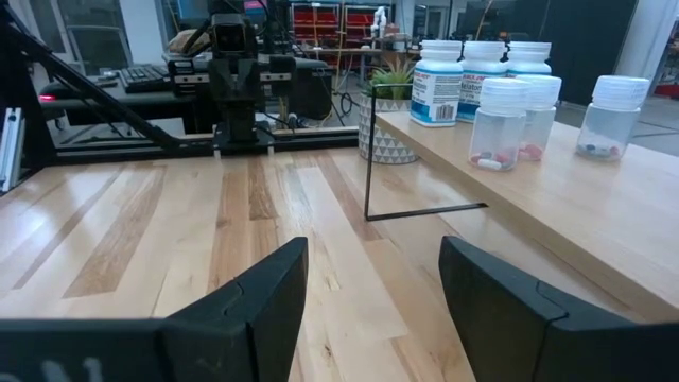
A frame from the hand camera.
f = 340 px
Of pixel (319, 325) and pixel (422, 168), the one with the larger depth is pixel (422, 168).
From the lens, pixel (653, 66) is about two hundred ninety-four centimetres away.
Measured from the camera, pixel (642, 135) is two hundred eighty-three centimetres away.
